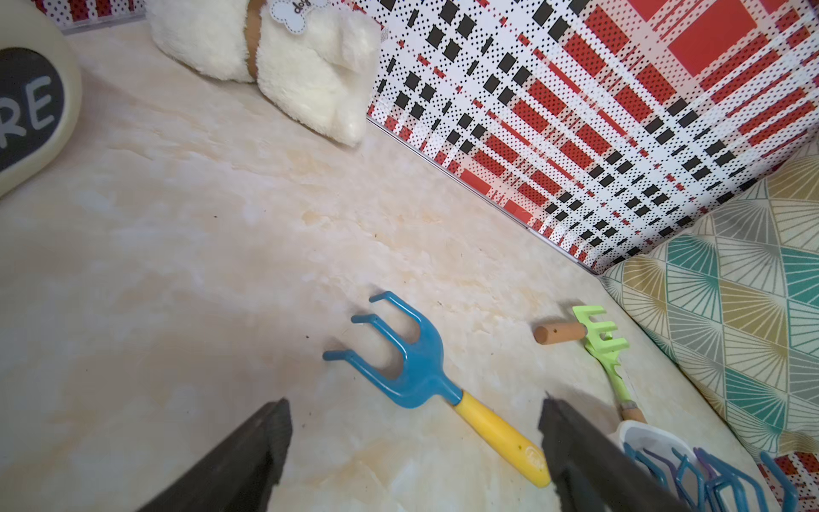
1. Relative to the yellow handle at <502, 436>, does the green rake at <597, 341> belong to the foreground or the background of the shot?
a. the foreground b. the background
b.
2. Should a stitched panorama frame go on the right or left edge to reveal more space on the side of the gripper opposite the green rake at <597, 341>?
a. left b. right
a.
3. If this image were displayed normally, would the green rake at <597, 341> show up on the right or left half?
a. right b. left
a.
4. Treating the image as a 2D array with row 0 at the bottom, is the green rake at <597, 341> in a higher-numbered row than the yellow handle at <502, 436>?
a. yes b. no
a.
